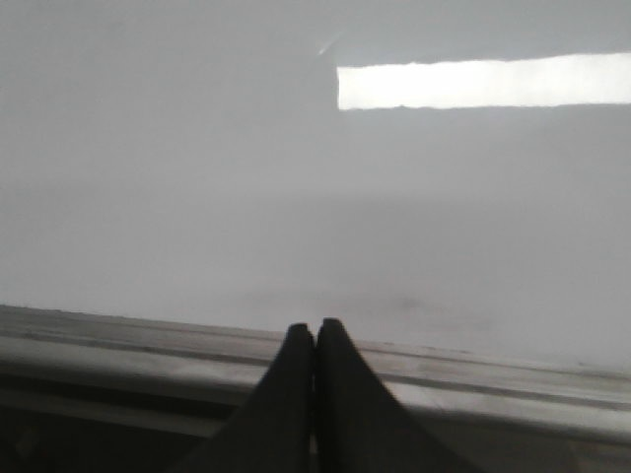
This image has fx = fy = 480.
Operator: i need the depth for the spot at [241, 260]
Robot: 17.3 cm
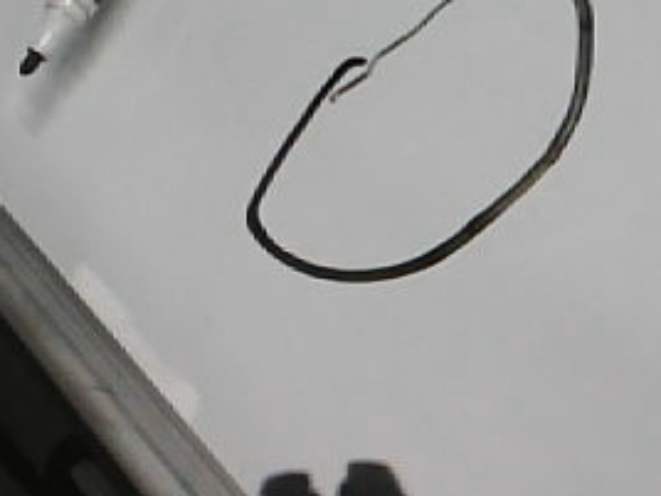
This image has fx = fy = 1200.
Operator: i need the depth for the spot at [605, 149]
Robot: 30.9 cm
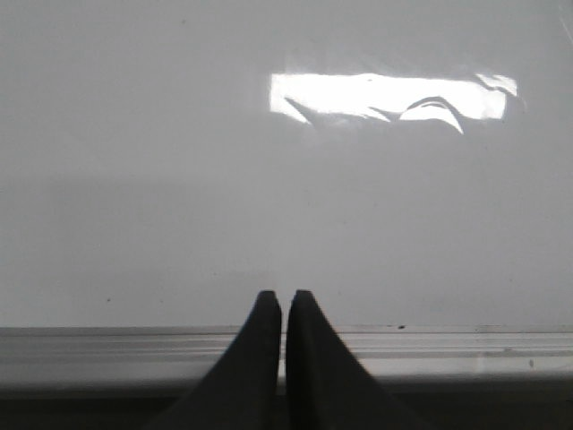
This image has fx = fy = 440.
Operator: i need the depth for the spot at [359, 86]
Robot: 19.6 cm
